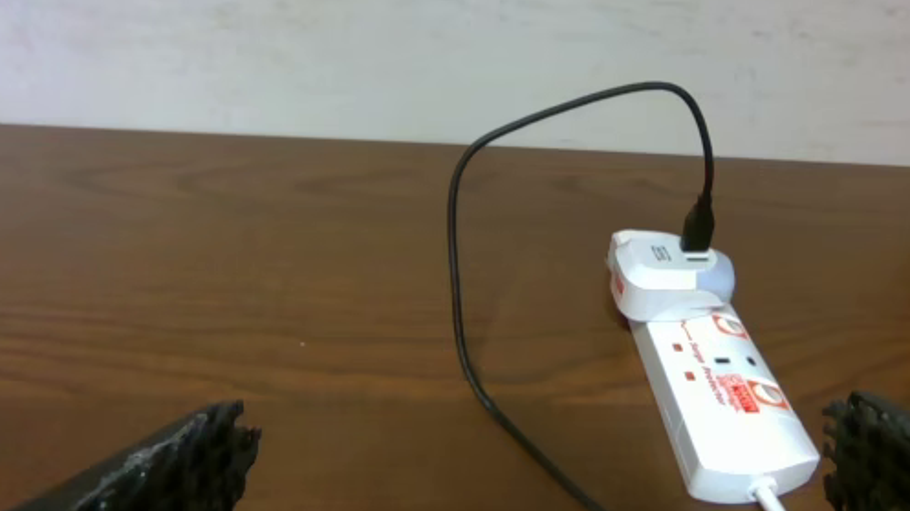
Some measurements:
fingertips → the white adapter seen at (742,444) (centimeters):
21.2
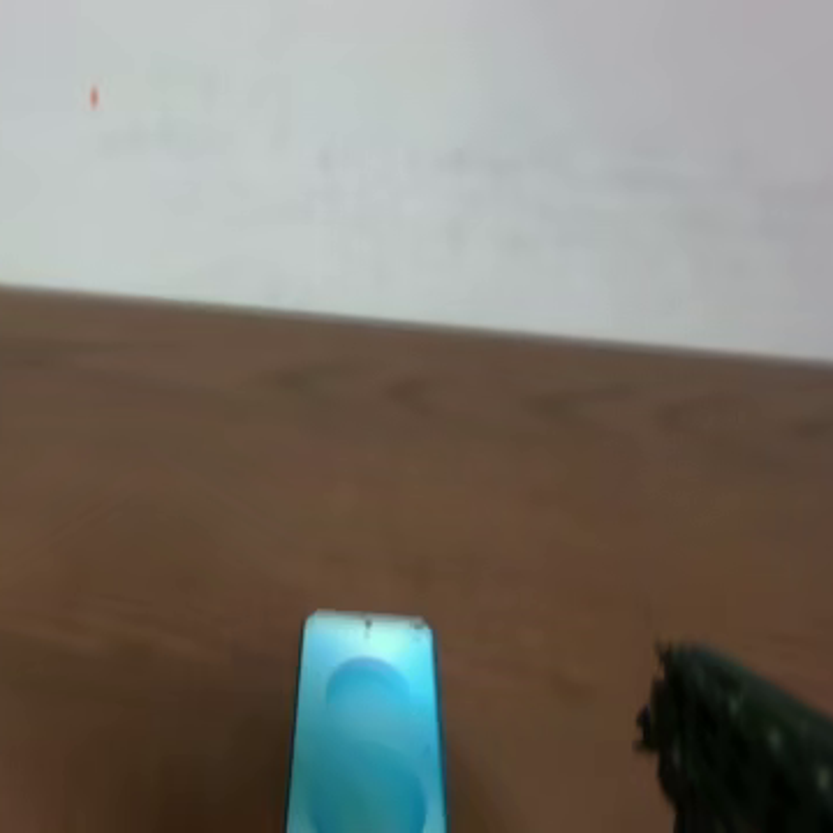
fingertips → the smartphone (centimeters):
27.7
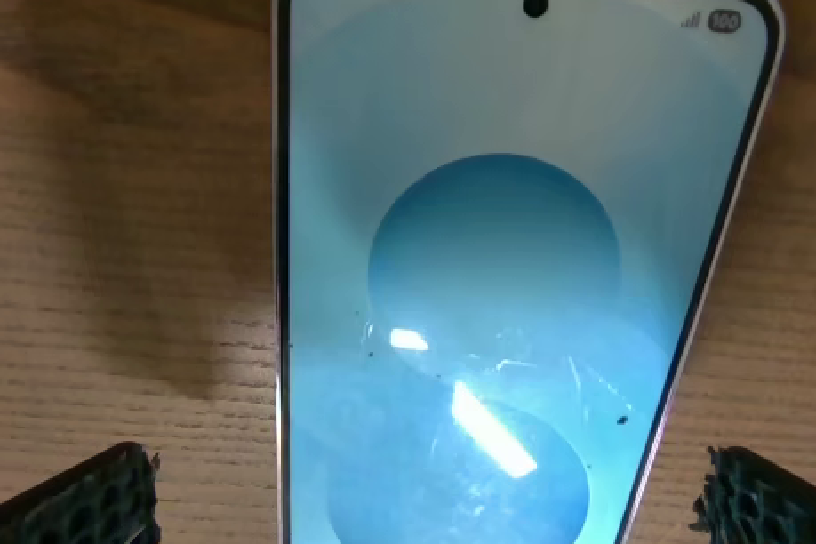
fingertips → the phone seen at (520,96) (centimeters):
6.3
